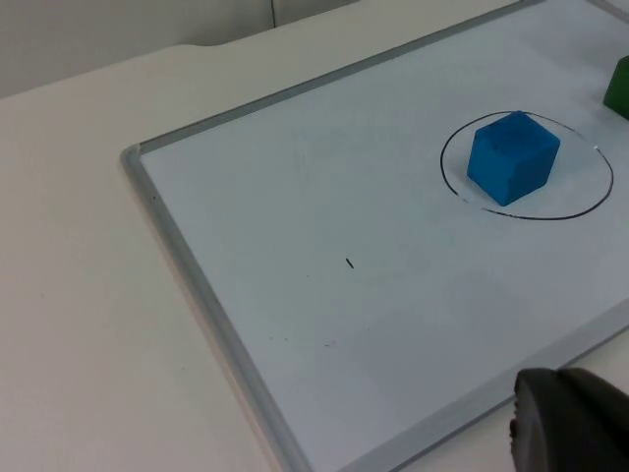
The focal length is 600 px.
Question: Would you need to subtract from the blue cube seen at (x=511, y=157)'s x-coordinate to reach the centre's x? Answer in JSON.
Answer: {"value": "yes"}

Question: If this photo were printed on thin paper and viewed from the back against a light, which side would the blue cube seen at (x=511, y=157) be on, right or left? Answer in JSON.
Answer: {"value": "left"}

